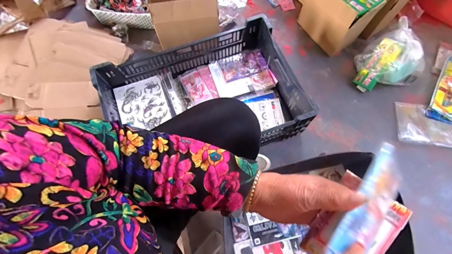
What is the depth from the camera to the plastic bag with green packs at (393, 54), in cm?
84.3
